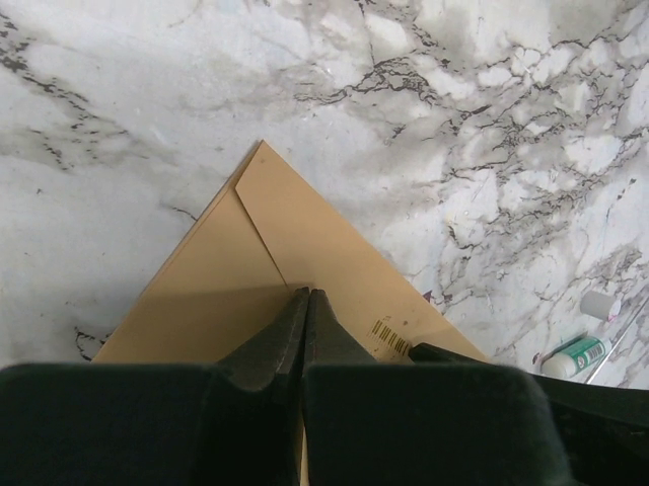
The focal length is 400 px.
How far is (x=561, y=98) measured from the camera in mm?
219

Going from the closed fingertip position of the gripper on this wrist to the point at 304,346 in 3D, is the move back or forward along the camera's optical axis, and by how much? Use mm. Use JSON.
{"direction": "back", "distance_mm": 52}

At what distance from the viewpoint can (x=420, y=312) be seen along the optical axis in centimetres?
19.9

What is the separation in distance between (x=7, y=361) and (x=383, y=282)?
0.133 metres

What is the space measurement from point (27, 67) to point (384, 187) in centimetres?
11.9

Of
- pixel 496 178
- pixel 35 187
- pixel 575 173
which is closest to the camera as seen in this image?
pixel 35 187

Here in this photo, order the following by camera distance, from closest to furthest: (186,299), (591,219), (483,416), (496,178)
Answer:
(483,416)
(186,299)
(496,178)
(591,219)

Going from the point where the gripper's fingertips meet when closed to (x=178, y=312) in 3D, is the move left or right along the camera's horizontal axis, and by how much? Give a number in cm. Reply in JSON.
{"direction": "left", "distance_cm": 4.1}

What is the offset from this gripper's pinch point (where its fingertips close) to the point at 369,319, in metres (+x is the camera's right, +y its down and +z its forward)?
(0.025, 0.013, 0.030)

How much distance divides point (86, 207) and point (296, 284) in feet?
0.238

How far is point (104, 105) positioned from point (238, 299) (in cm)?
7.0

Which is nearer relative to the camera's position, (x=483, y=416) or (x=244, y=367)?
(x=483, y=416)

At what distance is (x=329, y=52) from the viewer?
13.3cm

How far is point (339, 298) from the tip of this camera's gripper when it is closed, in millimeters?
19

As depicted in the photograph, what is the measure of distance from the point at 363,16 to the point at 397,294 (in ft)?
0.375

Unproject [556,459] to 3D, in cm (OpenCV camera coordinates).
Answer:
(1.7, 1.6, 3.0)

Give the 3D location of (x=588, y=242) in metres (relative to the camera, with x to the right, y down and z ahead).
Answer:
(0.193, -0.004, 0.292)

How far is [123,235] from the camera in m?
0.113

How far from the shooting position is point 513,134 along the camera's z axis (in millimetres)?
203

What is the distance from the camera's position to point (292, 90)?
129mm

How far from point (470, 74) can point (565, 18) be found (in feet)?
0.252

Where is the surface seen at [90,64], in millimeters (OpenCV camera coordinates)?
(-59, -46, 98)

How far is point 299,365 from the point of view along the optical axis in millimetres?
85

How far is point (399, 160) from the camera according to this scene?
0.164 m

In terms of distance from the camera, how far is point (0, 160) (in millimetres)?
93

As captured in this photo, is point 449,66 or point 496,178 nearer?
point 449,66

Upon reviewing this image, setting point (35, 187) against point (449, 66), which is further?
point (449, 66)
